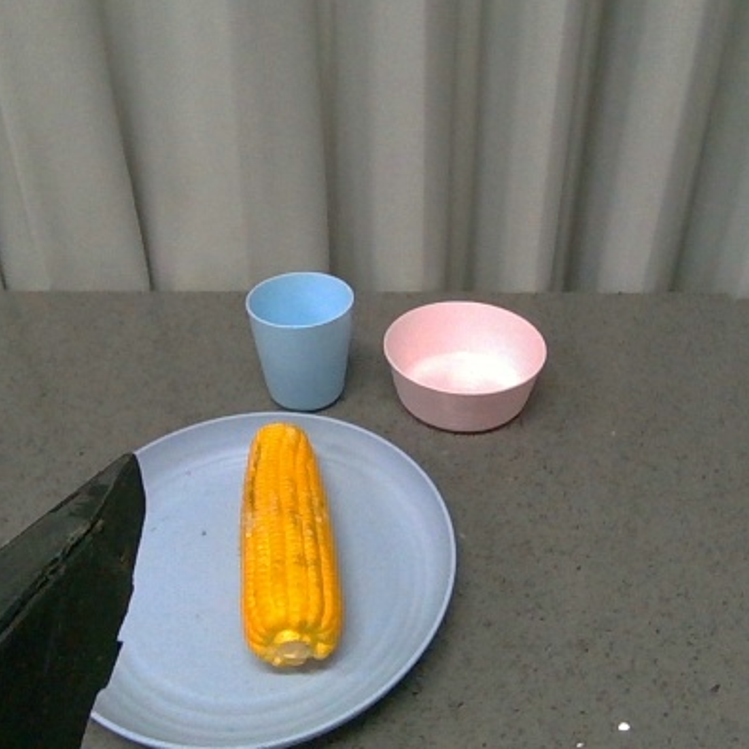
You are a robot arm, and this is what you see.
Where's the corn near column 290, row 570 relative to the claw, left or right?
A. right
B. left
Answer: B
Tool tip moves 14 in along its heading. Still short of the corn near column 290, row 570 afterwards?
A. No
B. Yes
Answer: A
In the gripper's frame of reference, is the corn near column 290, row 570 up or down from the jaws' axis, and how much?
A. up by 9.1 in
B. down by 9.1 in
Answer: B
